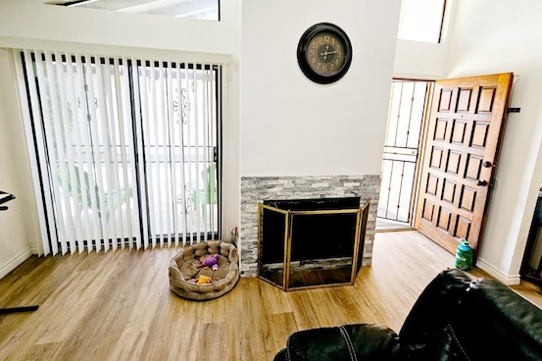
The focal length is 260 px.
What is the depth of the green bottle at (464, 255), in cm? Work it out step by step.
Endpoints: (466, 239), (461, 270)
True size ~ 31.6 cm
Size in pixels = sqrt((466 - 461)**2 + (270 - 239)**2) = 31 px
Depth = focal length * true size / size in pixels = 260 * 31.6 / 31 = 265.0 cm
